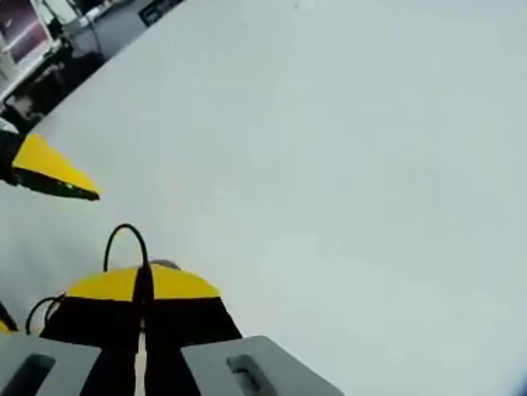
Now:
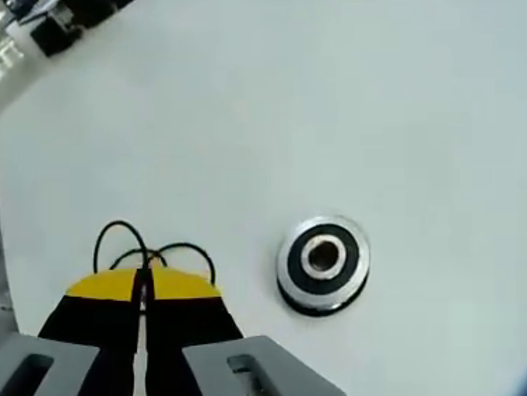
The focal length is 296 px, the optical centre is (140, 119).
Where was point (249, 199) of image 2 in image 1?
[120, 252]
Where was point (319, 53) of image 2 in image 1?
[192, 129]
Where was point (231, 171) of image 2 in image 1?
[111, 233]
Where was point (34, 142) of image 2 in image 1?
out of view
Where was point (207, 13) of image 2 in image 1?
[120, 102]
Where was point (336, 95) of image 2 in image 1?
[196, 163]
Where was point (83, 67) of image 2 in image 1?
hidden
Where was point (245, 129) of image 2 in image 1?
[125, 200]
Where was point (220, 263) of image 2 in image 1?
hidden
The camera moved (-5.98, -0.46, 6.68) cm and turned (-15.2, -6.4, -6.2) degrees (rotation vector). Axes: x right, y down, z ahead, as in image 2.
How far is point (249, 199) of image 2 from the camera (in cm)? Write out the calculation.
Same point in image 1: (120, 252)
Lens distortion: too large to triangulate
Depth by eye ~ 15.5 cm
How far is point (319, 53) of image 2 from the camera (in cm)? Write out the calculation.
Same point in image 1: (192, 129)
Lens distortion: too large to triangulate
Depth by eye ~ 20.2 cm
